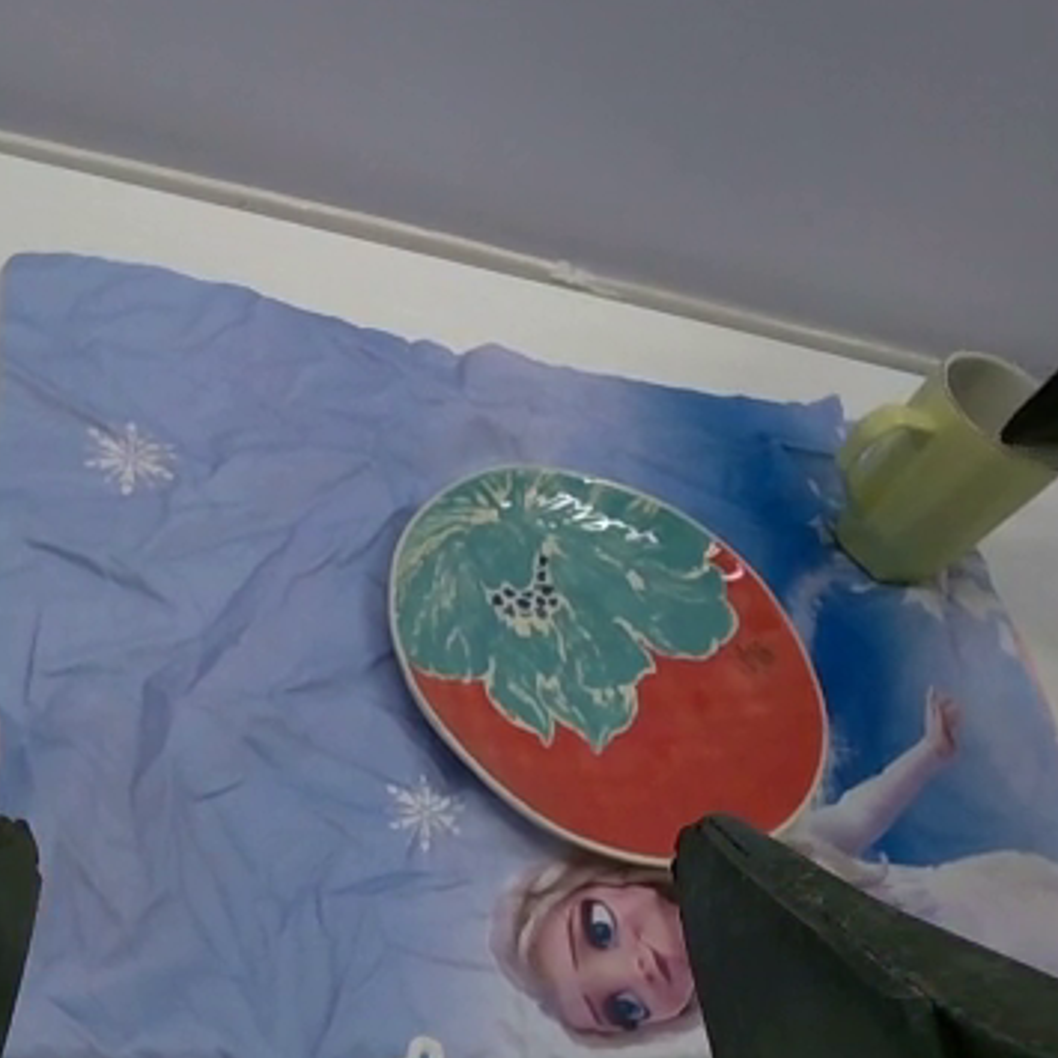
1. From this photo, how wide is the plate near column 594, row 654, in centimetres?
21.0 cm.
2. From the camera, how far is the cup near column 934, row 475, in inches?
23.4 in.
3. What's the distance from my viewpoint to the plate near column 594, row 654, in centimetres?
53.1 cm.
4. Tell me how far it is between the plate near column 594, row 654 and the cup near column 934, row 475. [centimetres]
21.7 cm.
